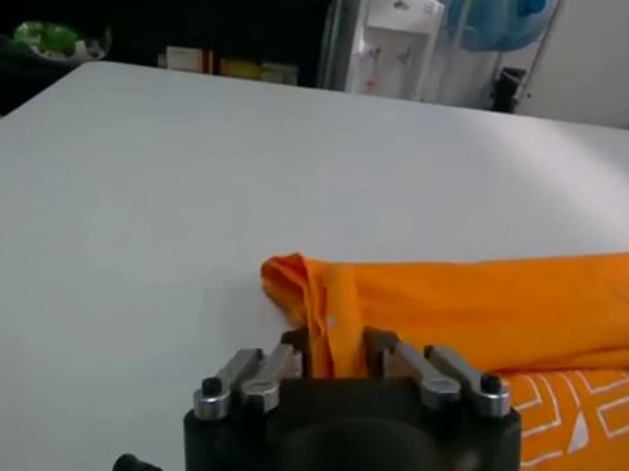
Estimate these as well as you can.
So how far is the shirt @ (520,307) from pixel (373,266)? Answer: roughly 99mm
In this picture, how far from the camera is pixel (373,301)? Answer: roughly 268mm
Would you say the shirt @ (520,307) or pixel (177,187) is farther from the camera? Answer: pixel (177,187)
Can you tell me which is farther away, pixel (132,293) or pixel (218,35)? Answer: pixel (218,35)
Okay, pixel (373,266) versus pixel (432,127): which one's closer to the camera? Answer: pixel (373,266)
